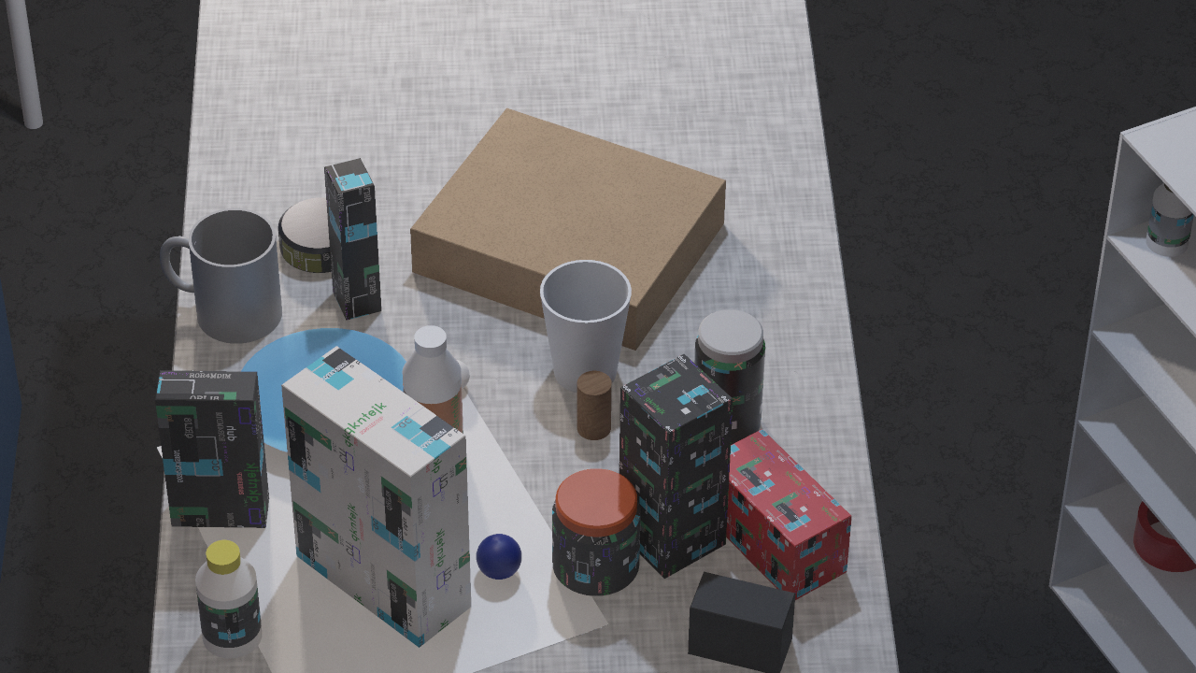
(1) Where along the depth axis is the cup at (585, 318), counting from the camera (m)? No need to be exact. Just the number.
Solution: 3.2
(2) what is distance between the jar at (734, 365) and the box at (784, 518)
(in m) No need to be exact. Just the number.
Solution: 0.2
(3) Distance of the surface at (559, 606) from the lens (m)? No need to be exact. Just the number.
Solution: 3.0
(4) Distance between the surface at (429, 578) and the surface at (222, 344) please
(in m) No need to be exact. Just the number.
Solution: 0.5
